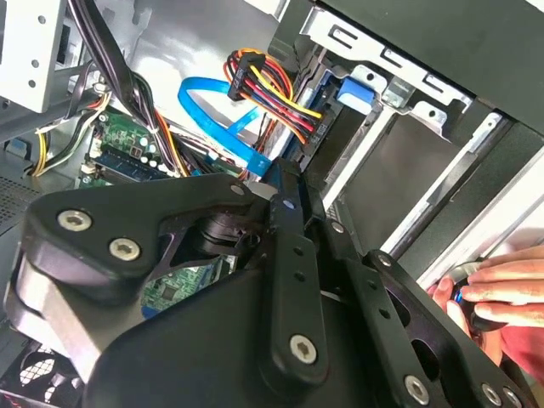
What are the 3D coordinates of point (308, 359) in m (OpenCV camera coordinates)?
(0.007, 0.029, 0.061)

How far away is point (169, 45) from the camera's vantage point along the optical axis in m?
0.299

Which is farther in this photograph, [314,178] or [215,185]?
[314,178]

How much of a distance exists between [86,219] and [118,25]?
225mm

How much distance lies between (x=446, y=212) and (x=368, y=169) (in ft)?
0.495

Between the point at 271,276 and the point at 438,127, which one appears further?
the point at 438,127

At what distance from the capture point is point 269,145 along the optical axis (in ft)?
0.754

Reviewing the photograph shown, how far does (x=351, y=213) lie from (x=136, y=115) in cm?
19.9

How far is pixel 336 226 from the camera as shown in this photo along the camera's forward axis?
4.97 inches

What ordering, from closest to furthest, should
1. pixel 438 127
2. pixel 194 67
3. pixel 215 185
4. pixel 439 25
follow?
pixel 215 185 < pixel 439 25 < pixel 438 127 < pixel 194 67

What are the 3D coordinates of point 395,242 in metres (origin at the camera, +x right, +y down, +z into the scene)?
(0.069, 0.022, 0.186)

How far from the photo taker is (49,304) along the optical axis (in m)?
0.067

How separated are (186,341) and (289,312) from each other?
0.068 ft

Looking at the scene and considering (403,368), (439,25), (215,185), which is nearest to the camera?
(403,368)

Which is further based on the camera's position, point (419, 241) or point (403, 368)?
point (419, 241)

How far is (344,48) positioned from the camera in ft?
0.465

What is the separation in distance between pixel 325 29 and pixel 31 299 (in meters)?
0.136

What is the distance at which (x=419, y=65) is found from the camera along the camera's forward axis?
143mm

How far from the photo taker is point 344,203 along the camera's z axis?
0.333 meters

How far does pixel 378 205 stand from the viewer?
259 mm

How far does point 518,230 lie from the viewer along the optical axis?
37.4 centimetres

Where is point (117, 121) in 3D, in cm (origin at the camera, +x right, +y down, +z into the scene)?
(-14.5, -7.7, 31.8)

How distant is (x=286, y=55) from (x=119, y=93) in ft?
0.423
